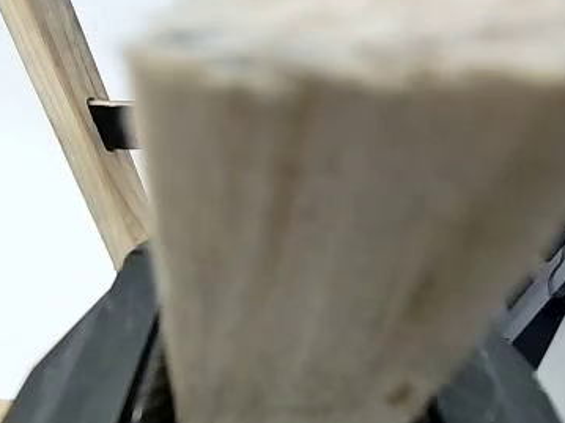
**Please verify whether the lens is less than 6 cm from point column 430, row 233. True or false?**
true

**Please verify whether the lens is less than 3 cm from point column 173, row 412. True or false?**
false

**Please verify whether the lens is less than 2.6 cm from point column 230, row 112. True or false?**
false

